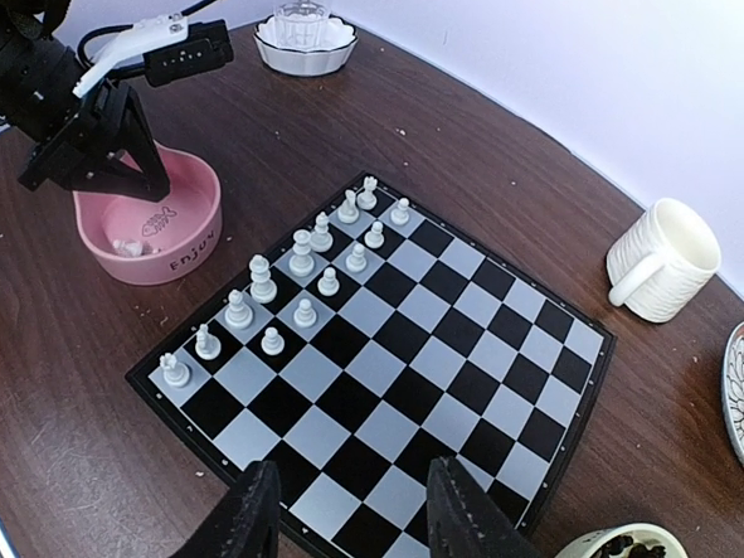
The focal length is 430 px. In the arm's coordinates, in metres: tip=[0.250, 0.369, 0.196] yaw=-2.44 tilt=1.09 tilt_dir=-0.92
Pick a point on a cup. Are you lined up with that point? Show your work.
Cup: at (666, 256)
Going straight down, the gripper lands at: (327, 519)
Error right in the image ≈ 0.288 m
Error up in the image ≈ 0.170 m
Image right, in the arm's axes = (cos(yaw), sin(yaw)) = (cos(-2.44), sin(-2.44)) = (-0.764, -0.645)
Image up, in the arm's axes = (-sin(yaw), cos(yaw)) = (0.645, -0.764)
Move = error right · image right + error up · image up = 0.288 · (-0.764, -0.645) + 0.170 · (0.645, -0.764) = (-0.110, -0.316) m
Target = tip + move = (0.250, 0.369) + (-0.110, -0.316) = (0.140, 0.053) m
Distance to move = √((-0.110)² + (-0.316)²) = 0.335 m
Lined up (within 0.02 m)? 0.335 ≥ 0.02, so no
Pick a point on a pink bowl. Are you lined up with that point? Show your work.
Pink bowl: at (180, 221)
Going straight down, the gripper lands at: (327, 519)
Error right in the image ≈ -0.133 m
Error up in the image ≈ 0.230 m
Image right, in the arm's axes = (cos(yaw), sin(yaw)) = (cos(-2.44), sin(-2.44)) = (-0.764, -0.645)
Image up, in the arm's axes = (-sin(yaw), cos(yaw)) = (0.645, -0.764)
Move = error right · image right + error up · image up = -0.133 · (-0.764, -0.645) + 0.230 · (0.645, -0.764) = (0.250, -0.090) m
Target = tip + move = (0.250, 0.369) + (0.250, -0.090) = (0.500, 0.279) m
Distance to move = √(0.250² + (-0.090)²) = 0.266 m
Lined up (within 0.02 m)? 0.266 ≥ 0.02, so no
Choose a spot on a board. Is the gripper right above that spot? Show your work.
Board: at (439, 353)
Going straight down, the gripper lands at: (327, 519)
Error right in the image ≈ 0.079 m
Error up in the image ≈ 0.115 m
Image right, in the arm's axes = (cos(yaw), sin(yaw)) = (cos(-2.44), sin(-2.44)) = (-0.764, -0.645)
Image up, in the arm's axes = (-sin(yaw), cos(yaw)) = (0.645, -0.764)
Move = error right · image right + error up · image up = 0.079 · (-0.764, -0.645) + 0.115 · (0.645, -0.764) = (0.014, -0.139) m
Target = tip + move = (0.250, 0.369) + (0.014, -0.139) = (0.264, 0.230) m
Distance to move = √(0.014² + (-0.139)²) = 0.140 m
Lined up (within 0.02 m)? 0.140 ≥ 0.02, so no
